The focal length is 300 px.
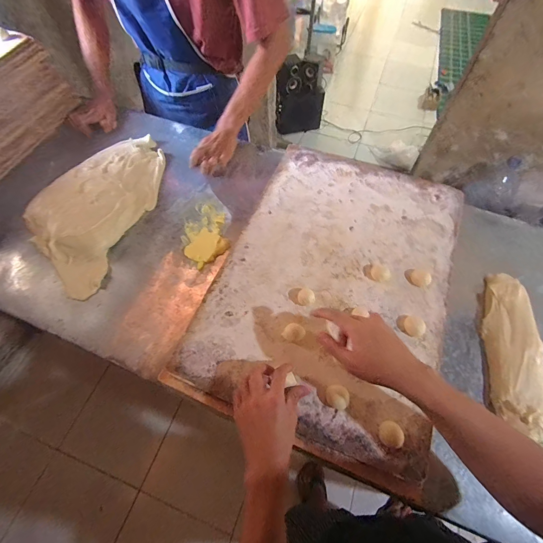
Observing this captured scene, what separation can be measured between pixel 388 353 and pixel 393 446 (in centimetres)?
15.7

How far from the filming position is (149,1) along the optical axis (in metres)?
0.652

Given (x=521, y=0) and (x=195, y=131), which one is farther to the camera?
(x=521, y=0)

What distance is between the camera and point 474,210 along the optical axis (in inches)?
26.09

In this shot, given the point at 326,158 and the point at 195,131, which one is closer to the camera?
the point at 326,158

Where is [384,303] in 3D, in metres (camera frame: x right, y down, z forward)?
(0.209, 0.059, 0.547)

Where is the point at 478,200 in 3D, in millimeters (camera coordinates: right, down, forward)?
(1214, -418, 1745)

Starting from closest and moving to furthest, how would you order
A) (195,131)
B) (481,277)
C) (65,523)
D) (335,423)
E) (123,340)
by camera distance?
1. (335,423)
2. (123,340)
3. (481,277)
4. (195,131)
5. (65,523)

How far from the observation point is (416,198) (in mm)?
666

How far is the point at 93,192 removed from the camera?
0.680 metres

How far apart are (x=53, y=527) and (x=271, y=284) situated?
4.342ft

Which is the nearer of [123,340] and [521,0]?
[123,340]

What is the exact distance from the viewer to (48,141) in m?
0.812

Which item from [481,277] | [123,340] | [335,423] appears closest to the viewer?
[335,423]

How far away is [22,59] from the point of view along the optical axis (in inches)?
29.32

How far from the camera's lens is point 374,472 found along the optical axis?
0.426 meters

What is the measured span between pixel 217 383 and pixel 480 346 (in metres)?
0.477

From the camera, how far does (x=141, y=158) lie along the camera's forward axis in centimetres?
76.2

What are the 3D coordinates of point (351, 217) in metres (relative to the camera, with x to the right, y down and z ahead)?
(0.174, -0.116, 0.645)

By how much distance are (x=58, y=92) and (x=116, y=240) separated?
1.739 feet

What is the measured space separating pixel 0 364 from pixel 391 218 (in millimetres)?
1719

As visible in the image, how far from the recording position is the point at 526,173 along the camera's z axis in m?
1.582

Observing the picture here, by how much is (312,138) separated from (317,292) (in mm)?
1980
